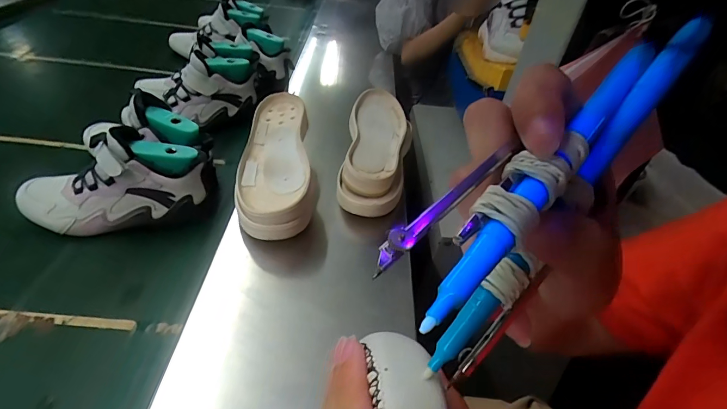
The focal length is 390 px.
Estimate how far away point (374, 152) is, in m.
0.546
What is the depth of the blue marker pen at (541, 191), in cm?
12.8
